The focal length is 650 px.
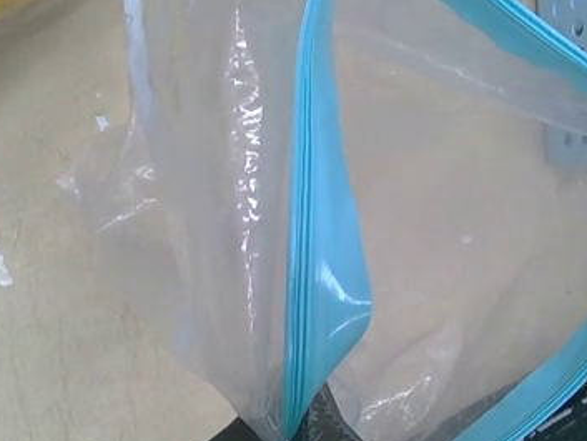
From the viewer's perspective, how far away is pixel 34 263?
310 millimetres

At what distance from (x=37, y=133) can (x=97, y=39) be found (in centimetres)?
5.3

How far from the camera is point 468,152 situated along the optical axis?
379 millimetres

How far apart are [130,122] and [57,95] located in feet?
0.114

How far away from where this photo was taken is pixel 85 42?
1.035 ft

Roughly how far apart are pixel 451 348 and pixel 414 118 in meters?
0.137

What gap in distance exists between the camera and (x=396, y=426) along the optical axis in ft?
1.214

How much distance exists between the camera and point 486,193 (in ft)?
1.258

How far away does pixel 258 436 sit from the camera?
9.8 cm

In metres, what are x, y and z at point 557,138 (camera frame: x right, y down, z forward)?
(0.164, -0.050, 0.397)

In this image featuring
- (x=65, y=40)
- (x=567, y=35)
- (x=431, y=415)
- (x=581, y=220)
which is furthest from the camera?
(x=581, y=220)

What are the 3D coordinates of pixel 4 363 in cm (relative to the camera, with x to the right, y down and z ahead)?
(-13.6, 6.7, 30.6)

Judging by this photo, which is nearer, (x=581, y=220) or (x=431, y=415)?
(x=431, y=415)

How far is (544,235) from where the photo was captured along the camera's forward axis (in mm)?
397

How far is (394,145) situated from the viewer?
0.365 metres

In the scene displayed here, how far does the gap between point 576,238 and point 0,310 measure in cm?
33.4

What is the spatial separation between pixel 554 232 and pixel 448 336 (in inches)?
3.85

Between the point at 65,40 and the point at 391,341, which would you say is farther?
the point at 391,341

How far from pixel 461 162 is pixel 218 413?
0.198 meters

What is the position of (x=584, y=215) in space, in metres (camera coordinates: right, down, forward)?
(0.187, -0.003, 0.406)

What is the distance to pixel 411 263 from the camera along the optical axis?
37.0 cm

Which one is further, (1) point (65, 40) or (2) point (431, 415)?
(2) point (431, 415)

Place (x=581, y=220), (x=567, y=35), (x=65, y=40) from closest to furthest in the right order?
(x=65, y=40) → (x=567, y=35) → (x=581, y=220)
